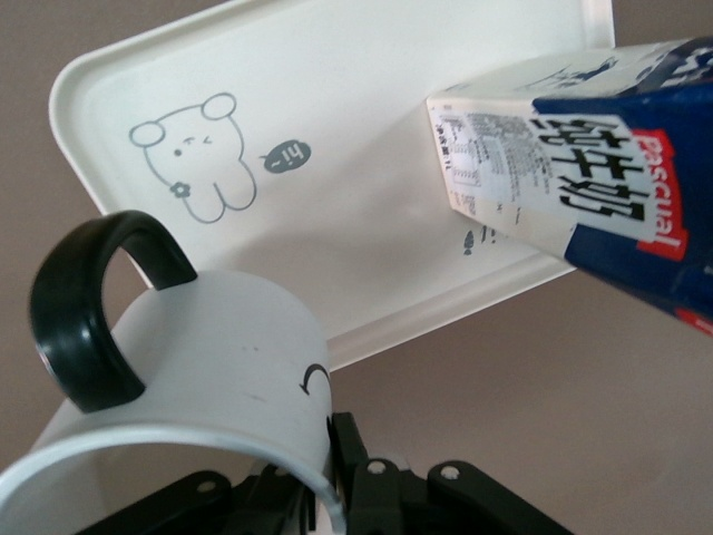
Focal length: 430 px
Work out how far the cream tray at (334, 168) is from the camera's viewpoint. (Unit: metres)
0.259 metres
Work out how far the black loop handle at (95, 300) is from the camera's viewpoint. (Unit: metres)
0.096 metres
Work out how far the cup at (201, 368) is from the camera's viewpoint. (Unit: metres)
0.122 metres
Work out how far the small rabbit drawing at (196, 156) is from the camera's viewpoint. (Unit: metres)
0.241 metres
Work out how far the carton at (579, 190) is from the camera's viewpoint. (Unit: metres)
0.168 metres
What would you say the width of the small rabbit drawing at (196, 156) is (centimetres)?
5.1 centimetres
